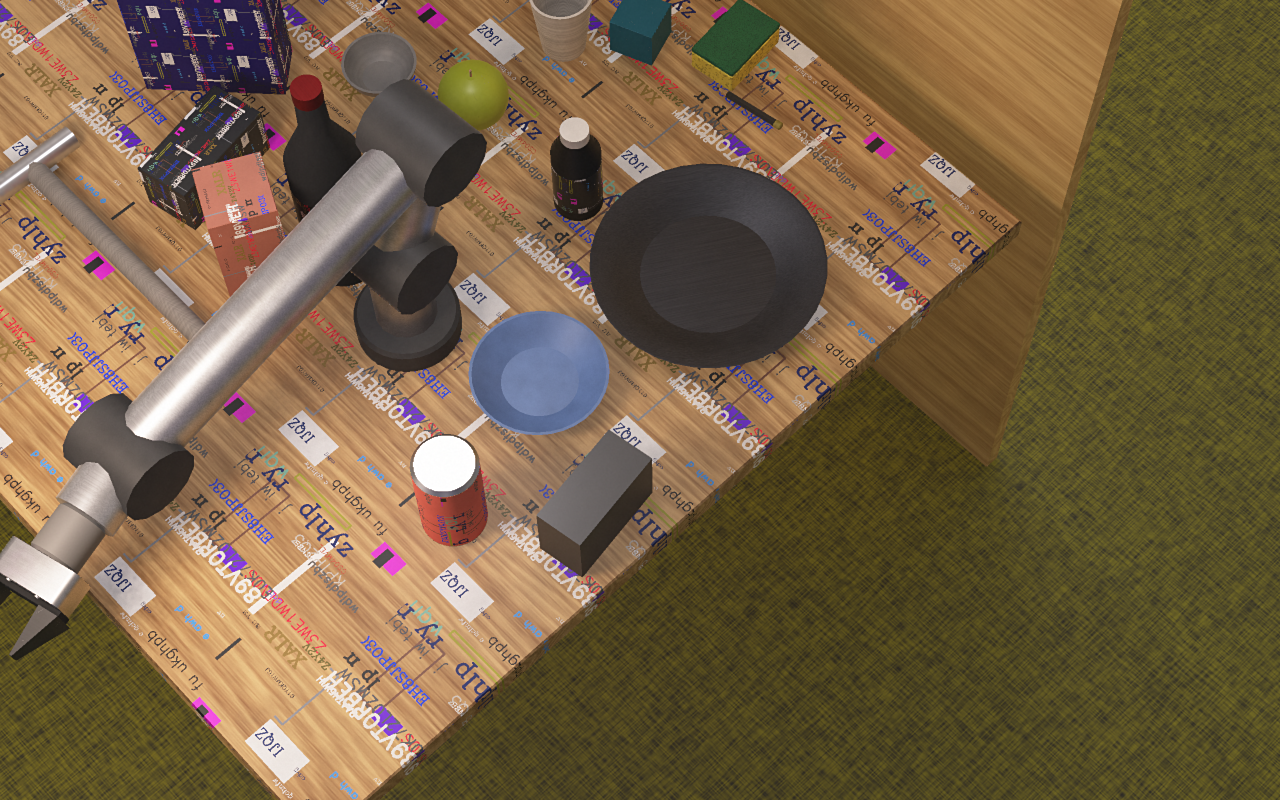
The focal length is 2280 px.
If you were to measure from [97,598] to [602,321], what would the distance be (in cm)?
57.6

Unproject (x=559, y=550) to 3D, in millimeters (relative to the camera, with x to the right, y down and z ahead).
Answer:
(-78, 145, 2202)

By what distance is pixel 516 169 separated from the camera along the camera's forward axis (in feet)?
8.003

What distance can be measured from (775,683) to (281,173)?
922mm

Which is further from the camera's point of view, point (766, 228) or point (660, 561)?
point (660, 561)

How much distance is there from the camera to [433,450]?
2.149 metres

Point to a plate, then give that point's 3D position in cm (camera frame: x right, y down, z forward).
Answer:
(708,265), at (7.1, -14.0, 237.7)

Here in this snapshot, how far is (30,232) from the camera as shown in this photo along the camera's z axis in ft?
7.898

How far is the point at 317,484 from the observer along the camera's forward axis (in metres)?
2.269

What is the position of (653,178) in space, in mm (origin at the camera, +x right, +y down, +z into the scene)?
(14, -233, 2404)

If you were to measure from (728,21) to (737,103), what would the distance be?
0.093 metres

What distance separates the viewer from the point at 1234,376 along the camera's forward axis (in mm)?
3067

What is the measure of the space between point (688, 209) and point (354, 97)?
392 millimetres

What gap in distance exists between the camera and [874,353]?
2.339m

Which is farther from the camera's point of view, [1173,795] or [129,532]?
[1173,795]

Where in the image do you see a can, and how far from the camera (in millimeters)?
[449, 489], 2130 millimeters

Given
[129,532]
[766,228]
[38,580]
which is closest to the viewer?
[38,580]

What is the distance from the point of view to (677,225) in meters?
2.400

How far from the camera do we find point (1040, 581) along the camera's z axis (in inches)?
115.40
